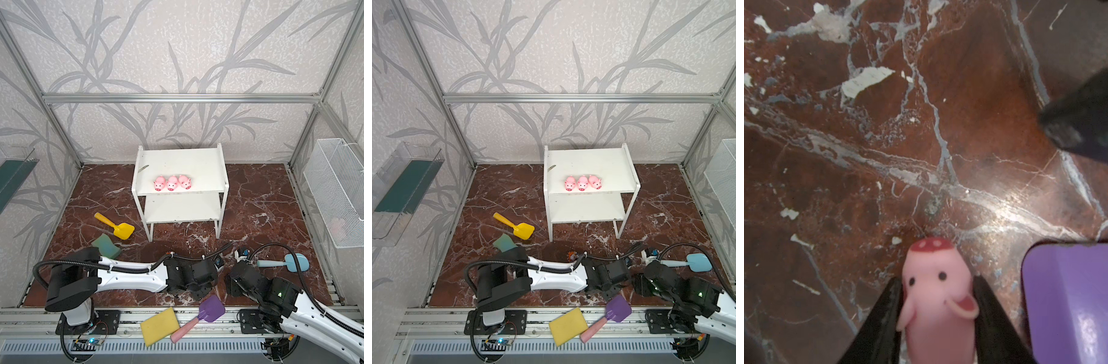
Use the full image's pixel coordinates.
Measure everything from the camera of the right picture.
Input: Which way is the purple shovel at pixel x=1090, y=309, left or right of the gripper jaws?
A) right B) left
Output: A
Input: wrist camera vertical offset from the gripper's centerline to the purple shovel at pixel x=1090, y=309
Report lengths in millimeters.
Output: Down 17mm.
